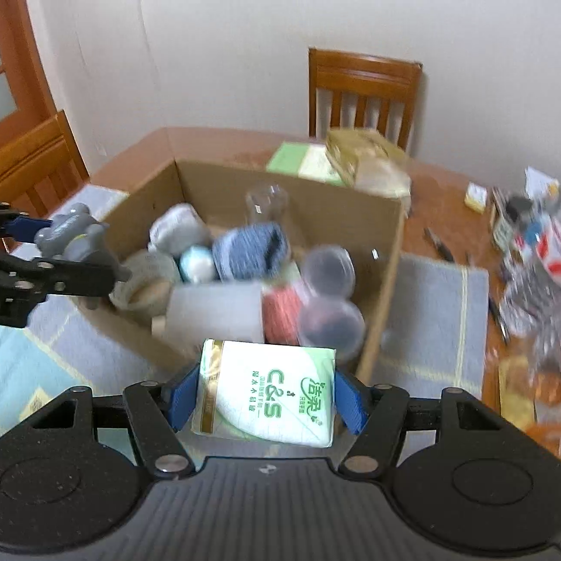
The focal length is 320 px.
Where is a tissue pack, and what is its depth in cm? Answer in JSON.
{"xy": [267, 392], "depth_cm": 11.6}
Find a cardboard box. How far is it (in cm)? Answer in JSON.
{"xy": [356, 221], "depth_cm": 32.6}
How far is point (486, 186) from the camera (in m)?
0.494
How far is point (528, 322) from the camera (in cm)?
27.8
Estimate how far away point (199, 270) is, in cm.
33.9
